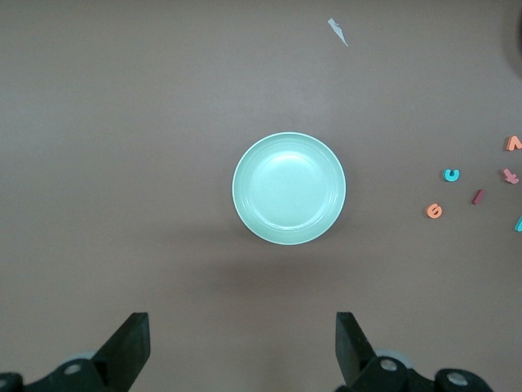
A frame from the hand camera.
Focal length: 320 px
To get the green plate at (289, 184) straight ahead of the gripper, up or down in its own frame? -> Move the gripper up.
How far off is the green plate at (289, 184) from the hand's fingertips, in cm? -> My estimate: 41.5cm.
